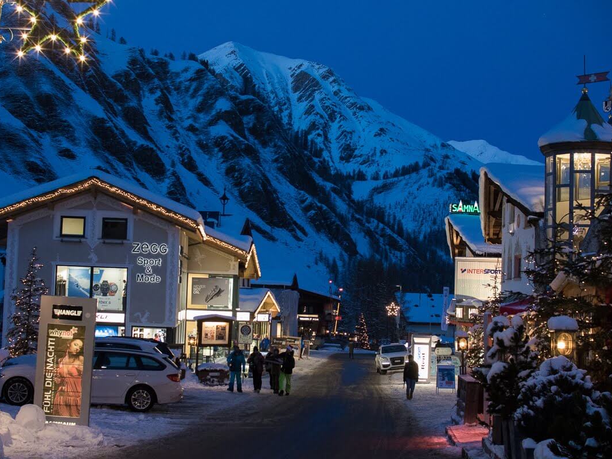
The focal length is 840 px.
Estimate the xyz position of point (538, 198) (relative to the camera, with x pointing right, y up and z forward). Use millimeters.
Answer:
(8564, 1128, 31154)

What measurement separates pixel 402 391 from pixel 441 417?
11.8 m

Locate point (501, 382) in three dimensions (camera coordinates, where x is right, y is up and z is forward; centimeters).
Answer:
(293, -229, 1269)

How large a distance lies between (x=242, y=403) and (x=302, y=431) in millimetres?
7109

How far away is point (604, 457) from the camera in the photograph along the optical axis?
25.1 feet

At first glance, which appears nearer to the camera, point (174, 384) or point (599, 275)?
point (599, 275)

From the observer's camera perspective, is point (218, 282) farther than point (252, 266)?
No

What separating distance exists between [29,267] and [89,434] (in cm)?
1830

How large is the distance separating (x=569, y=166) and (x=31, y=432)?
2085 centimetres

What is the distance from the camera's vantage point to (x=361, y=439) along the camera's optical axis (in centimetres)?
1780

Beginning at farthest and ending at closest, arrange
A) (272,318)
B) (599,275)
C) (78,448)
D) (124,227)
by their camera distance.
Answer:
(272,318), (124,227), (78,448), (599,275)

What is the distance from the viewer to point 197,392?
28685 millimetres

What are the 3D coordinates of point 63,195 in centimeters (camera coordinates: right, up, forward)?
(-1093, 154, 3785)

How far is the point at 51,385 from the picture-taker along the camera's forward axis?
1660 centimetres

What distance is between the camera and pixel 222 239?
42.5 meters

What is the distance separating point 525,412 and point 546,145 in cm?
2064

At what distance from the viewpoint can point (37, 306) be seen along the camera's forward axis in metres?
31.3

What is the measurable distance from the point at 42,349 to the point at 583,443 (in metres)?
11.7

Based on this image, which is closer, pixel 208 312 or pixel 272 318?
pixel 208 312

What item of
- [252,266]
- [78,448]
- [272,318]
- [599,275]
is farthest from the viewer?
[272,318]

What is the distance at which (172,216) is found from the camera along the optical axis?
125 feet

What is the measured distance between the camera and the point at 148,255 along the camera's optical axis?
38.9 metres

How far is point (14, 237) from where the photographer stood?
3838cm
